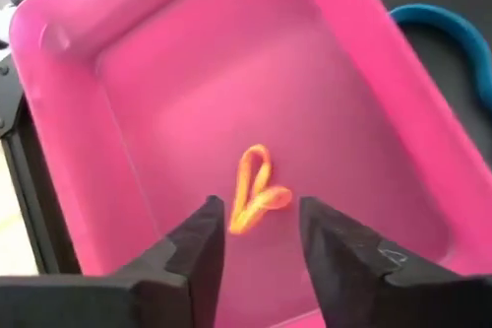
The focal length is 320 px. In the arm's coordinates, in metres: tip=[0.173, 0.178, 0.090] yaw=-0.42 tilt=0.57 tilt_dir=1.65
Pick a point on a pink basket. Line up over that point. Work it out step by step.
Pink basket: at (184, 67)
Going straight down, the gripper lands at: (295, 204)
Offset right in the image ≈ -0.076 m
Offset up in the image ≈ 0.099 m
Image right, in the arm's axes = (cos(yaw), sin(yaw)) = (cos(-0.42), sin(-0.42)) = (0.913, -0.408)
Image up, in the arm's axes = (-sin(yaw), cos(yaw)) = (0.408, 0.913)
Move = offset right × image right + offset up × image up = -0.076 × (0.913, -0.408) + 0.099 × (0.408, 0.913) = (-0.029, 0.121) m
Goal = tip + move = (0.173, 0.178) + (-0.029, 0.121) = (0.144, 0.299) m
Length of the move = √((-0.029)² + 0.121²) = 0.124 m
Lined up to begin with (within 0.02 m)? 0.124 ≥ 0.02, so no
